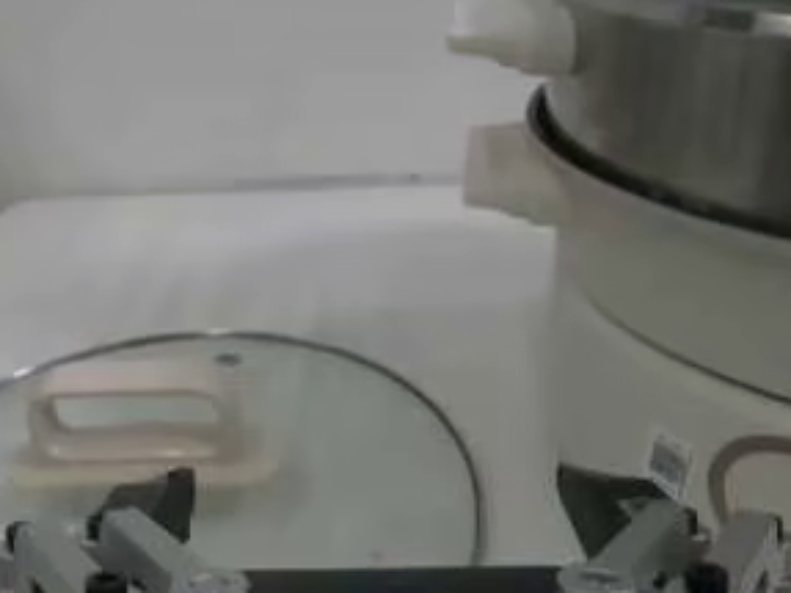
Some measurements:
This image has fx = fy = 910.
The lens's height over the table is 26.0 centimetres.
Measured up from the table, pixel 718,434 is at 7.2 centimetres.
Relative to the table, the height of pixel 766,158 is 17.0 centimetres.
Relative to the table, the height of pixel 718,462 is 6.2 centimetres.
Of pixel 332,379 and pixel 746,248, pixel 332,379 is lower.
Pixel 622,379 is 7.1 centimetres above the table.
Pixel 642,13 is 20.4 centimetres above the table.
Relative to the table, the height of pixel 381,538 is 0.0 centimetres.
